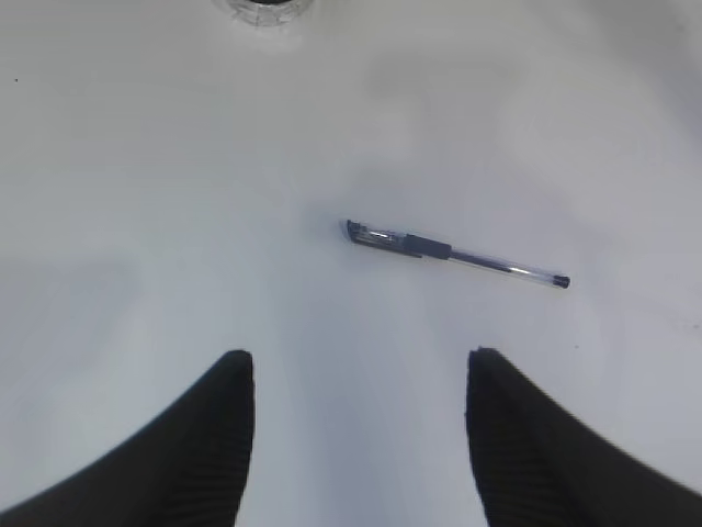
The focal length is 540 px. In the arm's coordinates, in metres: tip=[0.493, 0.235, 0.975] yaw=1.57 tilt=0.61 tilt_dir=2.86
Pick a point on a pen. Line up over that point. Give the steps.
Pen: at (388, 240)
Where the gripper would land: (292, 372)
Offset right in the picture: about 0.057 m
Offset up in the picture: about 0.080 m
Picture right, in the arm's axes = (cos(yaw), sin(yaw)) = (cos(1.57), sin(1.57)) = (0.001, 1.000)
Picture up, in the arm's axes = (-sin(yaw), cos(yaw)) = (-1.000, 0.001)
Move = offset right * picture right + offset up * picture up = 0.057 * (0.001, 1.000) + 0.080 * (-1.000, 0.001) = (-0.080, 0.057) m
Target = tip + move = (0.493, 0.235) + (-0.080, 0.057) = (0.413, 0.292) m
Distance to move = sqrt((-0.080)^2 + 0.057^2) = 0.098 m
Lined up before moving (within 0.02 m)? 0.098 >= 0.02, so no
